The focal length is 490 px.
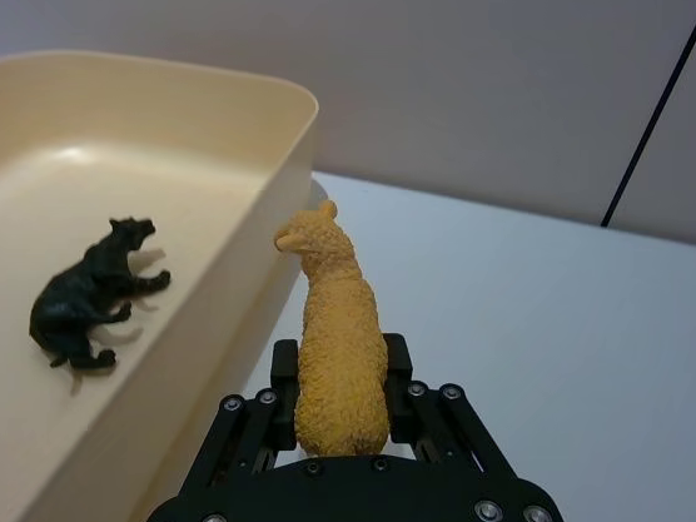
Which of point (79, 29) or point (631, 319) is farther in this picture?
point (79, 29)

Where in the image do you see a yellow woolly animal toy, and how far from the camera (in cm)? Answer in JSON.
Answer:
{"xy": [334, 324], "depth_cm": 15.8}

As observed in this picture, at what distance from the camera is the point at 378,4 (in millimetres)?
328

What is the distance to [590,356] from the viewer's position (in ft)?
0.946

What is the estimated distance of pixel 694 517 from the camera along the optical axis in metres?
0.221

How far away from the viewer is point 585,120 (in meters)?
0.345

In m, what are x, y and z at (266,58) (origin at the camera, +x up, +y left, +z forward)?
(0.154, 0.062, 0.368)

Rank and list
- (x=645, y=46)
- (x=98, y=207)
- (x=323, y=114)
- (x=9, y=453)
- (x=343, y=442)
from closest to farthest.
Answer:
1. (x=343, y=442)
2. (x=9, y=453)
3. (x=645, y=46)
4. (x=98, y=207)
5. (x=323, y=114)

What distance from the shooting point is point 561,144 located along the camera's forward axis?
0.359 metres

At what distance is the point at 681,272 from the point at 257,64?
0.343 metres

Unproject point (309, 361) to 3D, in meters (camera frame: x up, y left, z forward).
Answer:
(-0.031, 0.012, 0.153)

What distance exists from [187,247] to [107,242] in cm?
5.8

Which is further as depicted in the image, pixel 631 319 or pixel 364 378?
pixel 631 319

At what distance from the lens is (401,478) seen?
112mm

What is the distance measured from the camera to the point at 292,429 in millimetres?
145

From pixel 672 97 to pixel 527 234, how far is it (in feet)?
0.416

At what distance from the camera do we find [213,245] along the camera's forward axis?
328 millimetres

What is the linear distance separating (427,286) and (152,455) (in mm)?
189
